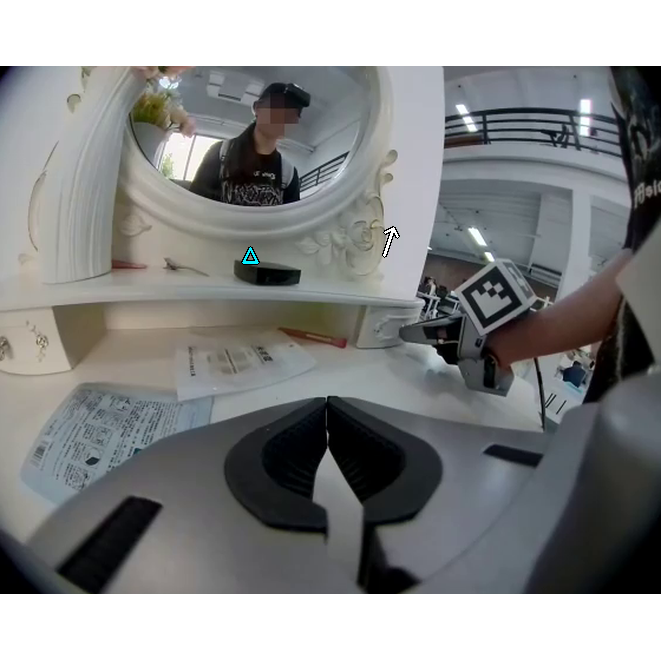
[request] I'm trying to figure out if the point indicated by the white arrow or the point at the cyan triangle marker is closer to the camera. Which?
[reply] The point at the cyan triangle marker is nearer.
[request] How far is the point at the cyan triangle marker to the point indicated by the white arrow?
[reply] approx 0.352 m
